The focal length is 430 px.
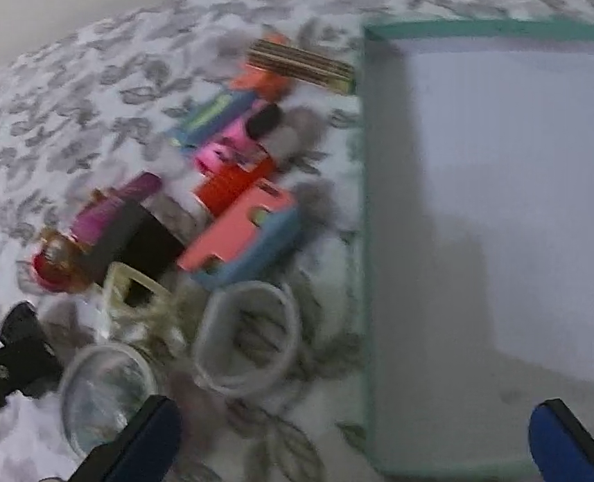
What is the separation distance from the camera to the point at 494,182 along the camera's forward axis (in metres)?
0.22

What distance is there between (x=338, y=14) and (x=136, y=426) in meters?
0.38

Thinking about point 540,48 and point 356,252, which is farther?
point 540,48

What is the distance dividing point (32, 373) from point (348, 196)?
7.50 inches

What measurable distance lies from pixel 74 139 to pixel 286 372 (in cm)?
32.5

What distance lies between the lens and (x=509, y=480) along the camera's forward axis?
5.80 inches

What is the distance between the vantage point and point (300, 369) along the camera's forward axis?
201 mm

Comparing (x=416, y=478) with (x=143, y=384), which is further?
(x=143, y=384)

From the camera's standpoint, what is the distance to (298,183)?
0.864 feet

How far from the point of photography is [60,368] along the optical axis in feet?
0.78

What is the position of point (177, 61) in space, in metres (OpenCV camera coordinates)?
(-0.122, -0.177, 0.386)

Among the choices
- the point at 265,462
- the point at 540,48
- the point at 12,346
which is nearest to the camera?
the point at 12,346

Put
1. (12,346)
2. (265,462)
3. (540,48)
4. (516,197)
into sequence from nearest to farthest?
(12,346)
(265,462)
(516,197)
(540,48)

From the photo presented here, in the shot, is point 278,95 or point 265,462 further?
point 278,95

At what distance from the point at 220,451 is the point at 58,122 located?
0.40 metres

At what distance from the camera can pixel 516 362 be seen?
172mm

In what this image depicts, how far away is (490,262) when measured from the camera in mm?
201

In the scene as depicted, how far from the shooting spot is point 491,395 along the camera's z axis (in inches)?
6.59

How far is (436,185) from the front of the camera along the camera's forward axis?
23.3cm

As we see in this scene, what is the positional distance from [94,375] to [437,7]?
0.39 metres

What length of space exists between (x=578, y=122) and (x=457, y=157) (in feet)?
0.31

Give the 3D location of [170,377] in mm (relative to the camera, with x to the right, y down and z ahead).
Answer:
(-70, 73, 217)

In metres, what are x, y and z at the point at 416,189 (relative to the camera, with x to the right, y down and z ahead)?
(0.068, -0.030, 0.235)
